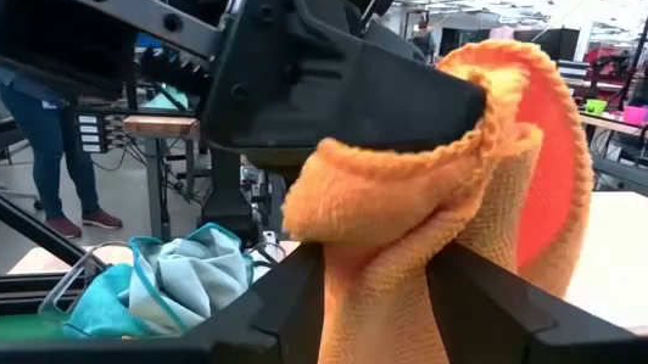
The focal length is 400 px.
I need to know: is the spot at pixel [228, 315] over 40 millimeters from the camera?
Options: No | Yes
Yes
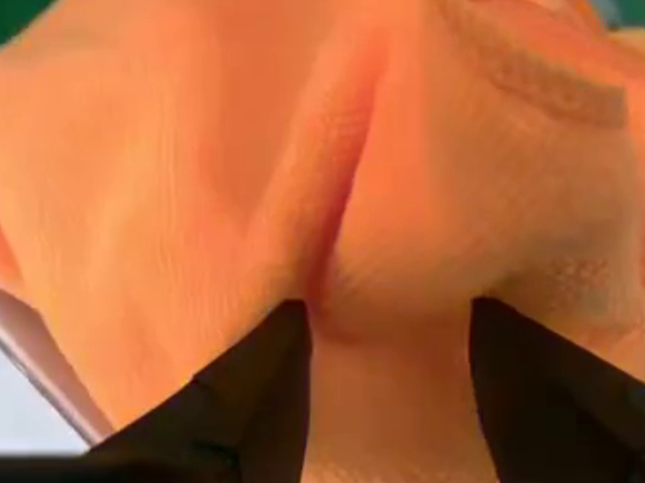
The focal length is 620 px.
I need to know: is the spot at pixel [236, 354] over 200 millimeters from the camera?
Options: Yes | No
No
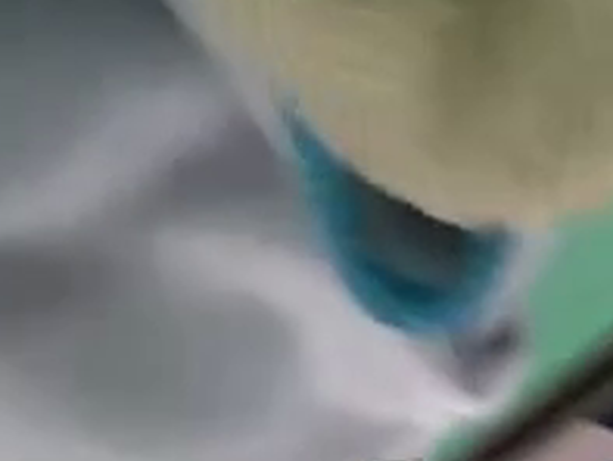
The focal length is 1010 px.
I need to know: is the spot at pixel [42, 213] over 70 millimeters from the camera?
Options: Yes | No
Yes
